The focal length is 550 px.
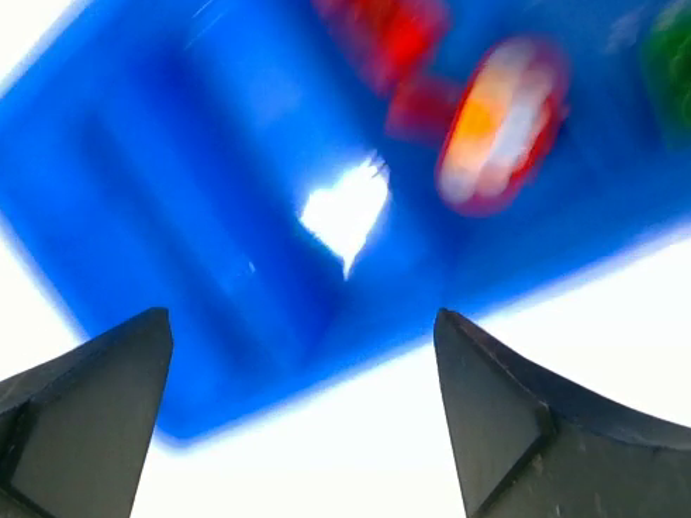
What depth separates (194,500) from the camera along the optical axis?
0.414 meters

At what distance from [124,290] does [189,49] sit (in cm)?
13.7

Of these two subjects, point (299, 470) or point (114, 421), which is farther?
point (299, 470)

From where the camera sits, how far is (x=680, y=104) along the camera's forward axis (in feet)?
0.774

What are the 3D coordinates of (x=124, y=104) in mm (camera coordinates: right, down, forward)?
(-130, -91, 318)

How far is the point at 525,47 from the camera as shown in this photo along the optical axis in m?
0.255

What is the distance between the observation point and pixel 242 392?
27.7 centimetres

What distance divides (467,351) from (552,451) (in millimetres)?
43

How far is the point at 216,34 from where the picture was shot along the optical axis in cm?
29.0

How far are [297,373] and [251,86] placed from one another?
155mm

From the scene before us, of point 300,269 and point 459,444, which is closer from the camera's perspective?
point 459,444

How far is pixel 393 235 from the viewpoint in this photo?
0.992 feet

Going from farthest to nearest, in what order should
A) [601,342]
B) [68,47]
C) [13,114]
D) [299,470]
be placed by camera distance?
[299,470]
[601,342]
[13,114]
[68,47]

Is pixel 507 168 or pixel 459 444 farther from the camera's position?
pixel 507 168

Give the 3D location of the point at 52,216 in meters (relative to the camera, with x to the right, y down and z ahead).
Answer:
(-0.156, -0.023, 0.286)

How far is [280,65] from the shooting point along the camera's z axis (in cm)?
28.8

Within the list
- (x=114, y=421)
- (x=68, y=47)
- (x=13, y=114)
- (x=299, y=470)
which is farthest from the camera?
(x=299, y=470)

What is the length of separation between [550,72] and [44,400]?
9.69 inches

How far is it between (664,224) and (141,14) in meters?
0.236

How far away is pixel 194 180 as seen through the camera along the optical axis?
26.4cm

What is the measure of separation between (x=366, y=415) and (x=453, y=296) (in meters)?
0.152

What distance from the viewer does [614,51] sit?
0.247 metres

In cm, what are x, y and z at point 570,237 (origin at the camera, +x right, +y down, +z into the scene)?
(8.5, -0.8, 21.3)
